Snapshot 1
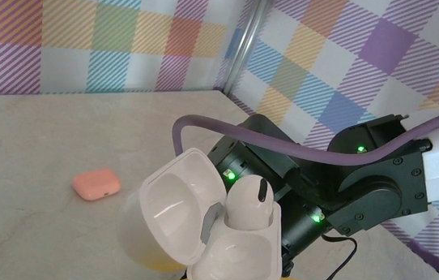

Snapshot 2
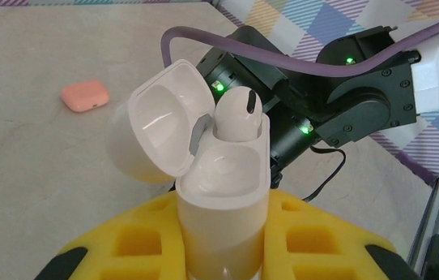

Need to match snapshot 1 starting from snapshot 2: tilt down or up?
Up.

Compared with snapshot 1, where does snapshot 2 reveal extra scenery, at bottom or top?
Bottom.

